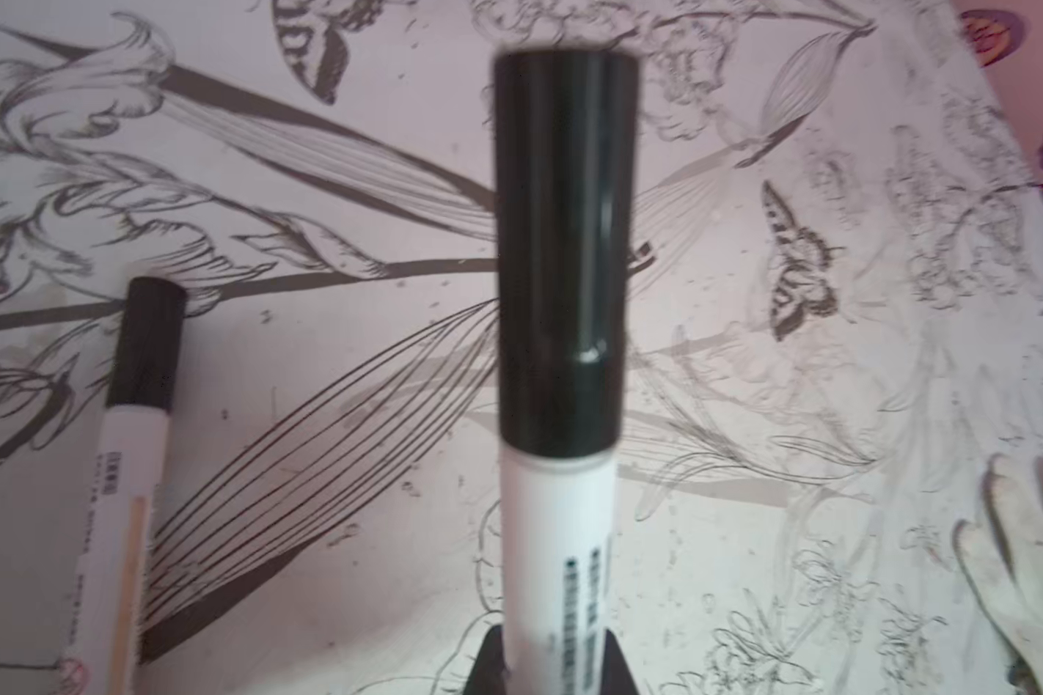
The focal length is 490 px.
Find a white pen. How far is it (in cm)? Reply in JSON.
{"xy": [99, 657], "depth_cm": 11.2}
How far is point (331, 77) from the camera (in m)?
0.19
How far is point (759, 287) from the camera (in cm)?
25.5
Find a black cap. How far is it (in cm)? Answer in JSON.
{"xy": [152, 319], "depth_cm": 13.4}
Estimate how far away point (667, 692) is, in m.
0.18
